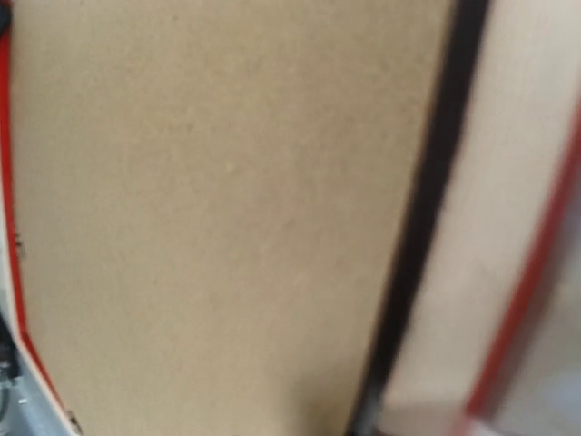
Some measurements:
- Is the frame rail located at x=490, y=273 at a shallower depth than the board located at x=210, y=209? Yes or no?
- yes
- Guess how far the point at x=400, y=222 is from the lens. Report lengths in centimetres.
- about 9.5 centimetres
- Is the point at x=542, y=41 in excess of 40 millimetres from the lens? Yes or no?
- yes
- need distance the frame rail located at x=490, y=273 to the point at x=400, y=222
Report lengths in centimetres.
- about 2.1 centimetres
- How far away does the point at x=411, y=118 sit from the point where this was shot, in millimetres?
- about 90 millimetres
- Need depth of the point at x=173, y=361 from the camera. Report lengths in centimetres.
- about 16.0 centimetres
